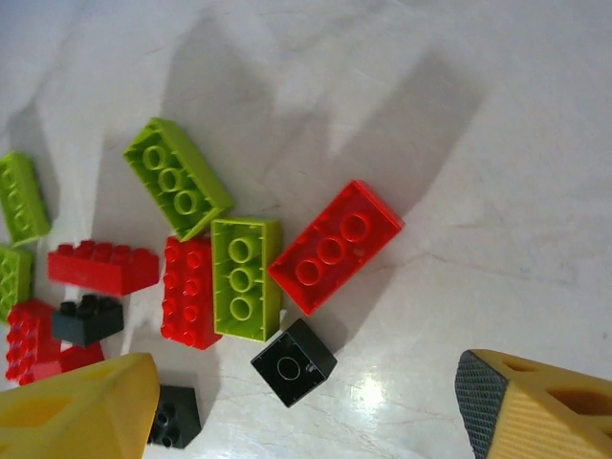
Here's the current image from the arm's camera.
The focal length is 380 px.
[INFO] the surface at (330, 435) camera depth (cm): 21.7
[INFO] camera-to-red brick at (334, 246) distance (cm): 18.2
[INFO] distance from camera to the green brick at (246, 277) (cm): 20.6
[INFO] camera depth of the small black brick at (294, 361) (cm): 19.4
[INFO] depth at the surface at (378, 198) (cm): 17.2
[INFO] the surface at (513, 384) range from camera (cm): 7.1
